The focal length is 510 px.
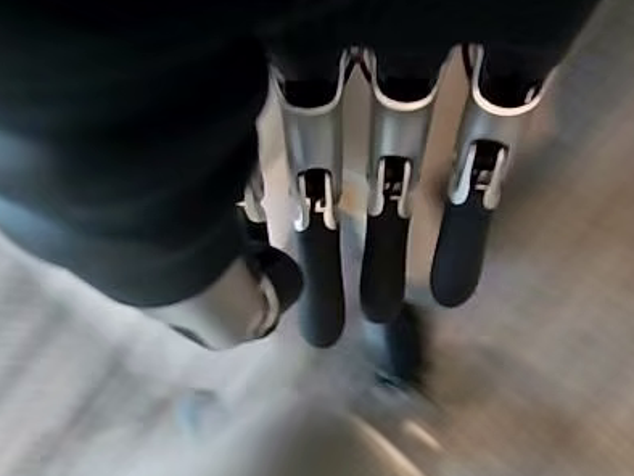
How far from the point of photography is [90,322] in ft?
2.066

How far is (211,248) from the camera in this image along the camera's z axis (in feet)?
0.296

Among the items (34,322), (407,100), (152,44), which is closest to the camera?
(152,44)

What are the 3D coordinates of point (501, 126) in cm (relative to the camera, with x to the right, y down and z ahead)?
(4.1, -2.5, 11.6)

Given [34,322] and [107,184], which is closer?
[107,184]

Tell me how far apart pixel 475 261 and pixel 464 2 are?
0.086m

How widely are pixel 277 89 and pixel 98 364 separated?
0.577 meters

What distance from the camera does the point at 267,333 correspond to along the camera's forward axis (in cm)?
12.5

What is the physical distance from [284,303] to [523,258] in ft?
1.528

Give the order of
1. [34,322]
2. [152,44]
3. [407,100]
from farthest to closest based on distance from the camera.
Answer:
1. [34,322]
2. [407,100]
3. [152,44]

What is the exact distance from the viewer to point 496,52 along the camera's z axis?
0.098 meters

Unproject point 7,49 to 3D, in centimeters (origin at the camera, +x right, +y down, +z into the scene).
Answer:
(-3.0, -1.8, 5.2)

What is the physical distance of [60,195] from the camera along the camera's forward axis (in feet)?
0.209

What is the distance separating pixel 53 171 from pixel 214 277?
4.0cm

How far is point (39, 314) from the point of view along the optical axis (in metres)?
0.645

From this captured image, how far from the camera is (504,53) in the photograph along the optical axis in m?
0.100

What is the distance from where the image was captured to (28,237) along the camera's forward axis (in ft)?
0.232

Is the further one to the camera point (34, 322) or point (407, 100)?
point (34, 322)

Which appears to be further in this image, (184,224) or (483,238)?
(483,238)

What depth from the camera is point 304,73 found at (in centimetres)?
12.6

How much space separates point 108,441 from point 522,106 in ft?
2.025

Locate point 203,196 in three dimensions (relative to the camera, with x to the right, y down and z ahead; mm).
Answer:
(-17, -6, 78)

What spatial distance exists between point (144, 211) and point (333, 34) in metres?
0.038
